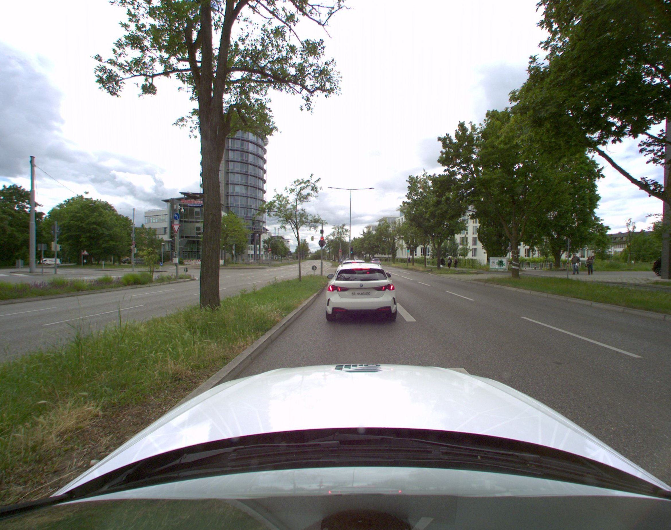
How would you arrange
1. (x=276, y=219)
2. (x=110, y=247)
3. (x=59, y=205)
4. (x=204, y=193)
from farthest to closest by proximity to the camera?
(x=59, y=205), (x=110, y=247), (x=276, y=219), (x=204, y=193)

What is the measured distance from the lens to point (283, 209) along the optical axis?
1490 centimetres

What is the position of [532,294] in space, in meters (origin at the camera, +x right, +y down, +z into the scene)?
(8.22, 1.21, 11.09)

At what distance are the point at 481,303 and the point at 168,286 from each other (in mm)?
19318

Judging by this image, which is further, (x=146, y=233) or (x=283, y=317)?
(x=146, y=233)

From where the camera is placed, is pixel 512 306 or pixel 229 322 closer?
pixel 229 322

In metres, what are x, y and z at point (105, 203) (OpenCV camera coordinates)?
(-47.44, -12.77, 61.00)

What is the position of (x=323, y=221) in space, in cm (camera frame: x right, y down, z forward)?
(-66, -247, 1614)

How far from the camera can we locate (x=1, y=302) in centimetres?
1171

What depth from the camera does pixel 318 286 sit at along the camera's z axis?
46.2ft

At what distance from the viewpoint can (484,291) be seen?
12.5 m

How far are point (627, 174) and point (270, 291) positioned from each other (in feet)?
43.9

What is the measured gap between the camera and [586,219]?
89.8ft

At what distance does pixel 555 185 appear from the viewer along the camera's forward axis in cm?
1354

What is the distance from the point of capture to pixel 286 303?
27.9 feet

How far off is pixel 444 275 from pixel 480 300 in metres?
15.7

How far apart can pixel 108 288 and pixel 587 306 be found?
22317 mm

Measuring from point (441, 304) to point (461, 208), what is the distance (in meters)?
11.9

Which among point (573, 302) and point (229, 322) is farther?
point (573, 302)

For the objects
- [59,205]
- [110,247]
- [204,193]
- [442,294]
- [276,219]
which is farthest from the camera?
[59,205]

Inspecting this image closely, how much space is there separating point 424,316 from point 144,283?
19080 millimetres

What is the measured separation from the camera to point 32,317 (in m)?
8.69

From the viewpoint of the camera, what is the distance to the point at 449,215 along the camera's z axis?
66.0 ft
